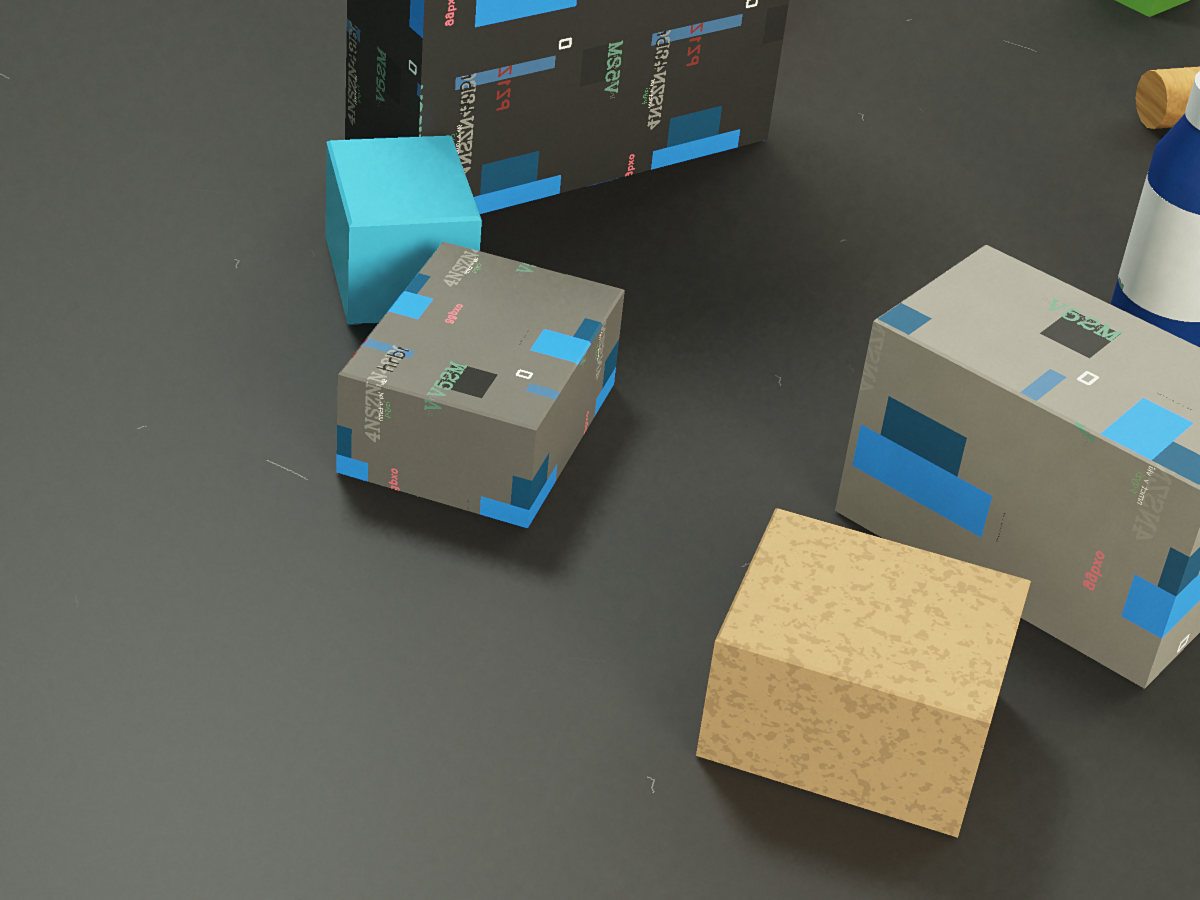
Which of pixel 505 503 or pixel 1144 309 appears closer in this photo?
pixel 505 503

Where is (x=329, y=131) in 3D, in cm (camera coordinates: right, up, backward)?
(-10.8, 12.8, -85.1)

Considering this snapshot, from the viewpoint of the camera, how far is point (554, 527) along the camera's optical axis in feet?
2.197

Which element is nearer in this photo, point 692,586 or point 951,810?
point 951,810

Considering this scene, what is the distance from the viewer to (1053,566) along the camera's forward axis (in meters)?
0.637

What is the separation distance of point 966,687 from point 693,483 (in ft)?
0.512

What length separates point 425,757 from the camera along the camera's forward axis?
587mm

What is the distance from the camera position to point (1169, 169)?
74.4cm

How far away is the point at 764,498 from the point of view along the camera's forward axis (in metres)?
0.691

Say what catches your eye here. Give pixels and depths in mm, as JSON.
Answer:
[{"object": "block", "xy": [392, 215], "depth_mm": 726}]

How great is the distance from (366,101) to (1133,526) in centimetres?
34.4

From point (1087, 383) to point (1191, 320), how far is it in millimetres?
163

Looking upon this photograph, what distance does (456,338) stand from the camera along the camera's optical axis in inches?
26.61

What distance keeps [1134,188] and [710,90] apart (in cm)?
18.2

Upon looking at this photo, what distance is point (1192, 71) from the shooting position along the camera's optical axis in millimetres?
904

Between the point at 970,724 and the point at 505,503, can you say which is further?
the point at 505,503

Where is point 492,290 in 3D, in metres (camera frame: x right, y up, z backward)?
(-0.035, 0.052, -0.699)

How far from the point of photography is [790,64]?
0.932 m
